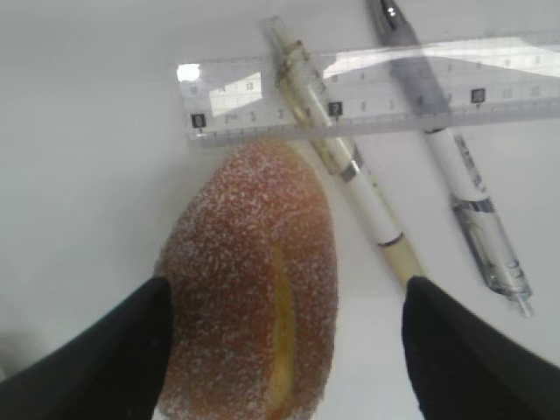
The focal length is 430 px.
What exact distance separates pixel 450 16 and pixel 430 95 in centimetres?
2.9

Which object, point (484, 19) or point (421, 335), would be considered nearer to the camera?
point (421, 335)

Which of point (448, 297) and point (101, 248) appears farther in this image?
point (101, 248)

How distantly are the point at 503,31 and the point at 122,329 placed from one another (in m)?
0.16

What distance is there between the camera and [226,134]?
164 millimetres

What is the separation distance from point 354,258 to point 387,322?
1.36 inches

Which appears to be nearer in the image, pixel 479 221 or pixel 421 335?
pixel 421 335

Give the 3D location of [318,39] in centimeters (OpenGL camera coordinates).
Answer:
(1.3, 5.7, -15.7)

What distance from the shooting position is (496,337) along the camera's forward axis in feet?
0.28

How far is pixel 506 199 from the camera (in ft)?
0.58

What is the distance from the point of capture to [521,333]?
196 mm

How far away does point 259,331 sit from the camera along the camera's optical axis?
0.11m

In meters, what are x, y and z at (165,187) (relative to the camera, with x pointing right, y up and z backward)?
(-0.045, 0.003, -0.169)

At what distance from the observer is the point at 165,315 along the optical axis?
0.11 meters

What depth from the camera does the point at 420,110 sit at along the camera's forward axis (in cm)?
16.2

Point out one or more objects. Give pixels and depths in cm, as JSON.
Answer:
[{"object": "bread", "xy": [255, 290], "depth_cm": 11.3}]

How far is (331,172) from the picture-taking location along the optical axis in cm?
16.7
